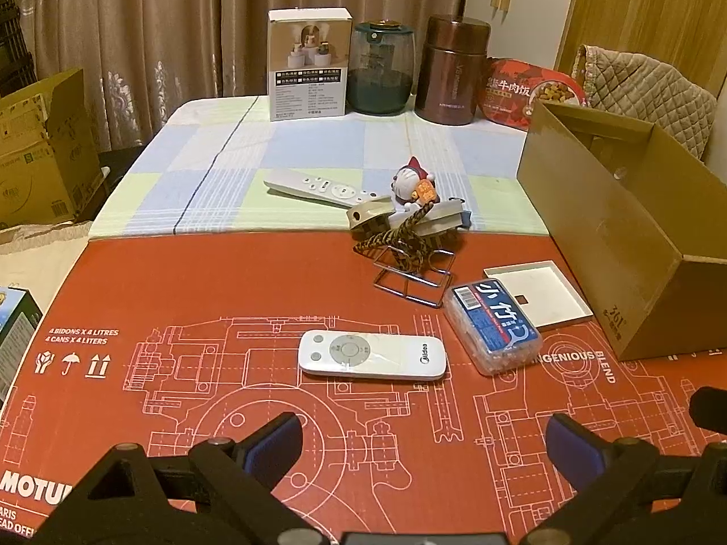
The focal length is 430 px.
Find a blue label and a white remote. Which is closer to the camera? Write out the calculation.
Blue label: pixel (492, 309), depth ~ 36.2 cm
White remote: pixel (324, 352), depth ~ 32.8 cm
Comparison: 32.8 < 36.2
Closer to the camera: white remote
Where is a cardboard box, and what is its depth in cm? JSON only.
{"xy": [675, 268], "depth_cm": 29.4}
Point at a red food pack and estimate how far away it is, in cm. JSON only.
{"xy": [514, 86], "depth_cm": 69.3}
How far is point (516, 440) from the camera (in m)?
0.31
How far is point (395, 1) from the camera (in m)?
1.21
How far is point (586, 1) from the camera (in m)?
0.64
